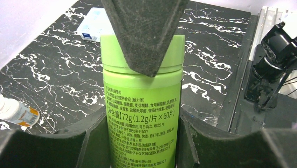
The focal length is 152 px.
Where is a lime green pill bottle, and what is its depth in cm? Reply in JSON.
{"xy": [142, 105], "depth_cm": 7.8}
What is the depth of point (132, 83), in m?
0.07
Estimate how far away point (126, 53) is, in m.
0.06
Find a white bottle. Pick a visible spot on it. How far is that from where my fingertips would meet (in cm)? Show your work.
Where the fingertips would meet: pixel (143, 103), depth ≈ 14.9 cm
White bottle: pixel (15, 112), depth ≈ 35.3 cm
Forward = object depth - fingertip depth = 35.3 - 14.9 = 20.4 cm
Right of the fingertips ≈ -30.4 cm
Down from the fingertips ≈ 4.7 cm
Distance = √(forward² + right² + down²) = √(20.4² + (-30.4)² + 4.7²) = 36.9 cm
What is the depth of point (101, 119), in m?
0.10
